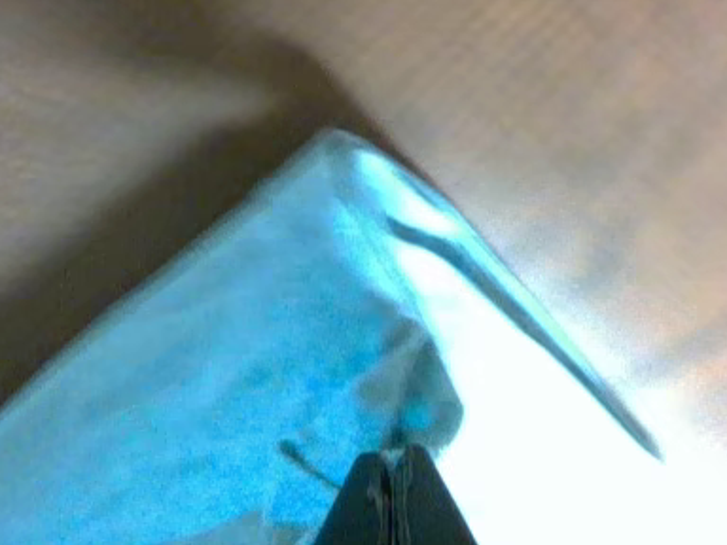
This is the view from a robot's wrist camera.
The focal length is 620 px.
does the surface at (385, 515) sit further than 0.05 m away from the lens yes
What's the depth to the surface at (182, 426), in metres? approx. 0.164 m
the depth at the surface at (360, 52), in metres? approx. 0.144 m
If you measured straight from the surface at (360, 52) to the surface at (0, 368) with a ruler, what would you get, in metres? approx. 0.121 m
